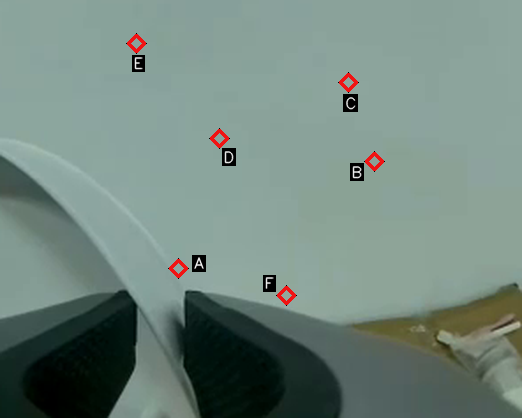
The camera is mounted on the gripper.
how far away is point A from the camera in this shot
410 mm.
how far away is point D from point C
204 mm.
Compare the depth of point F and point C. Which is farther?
Point F.
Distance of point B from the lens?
409 mm.
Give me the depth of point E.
307 mm.
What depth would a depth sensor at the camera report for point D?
365 mm.
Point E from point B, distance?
393 mm.
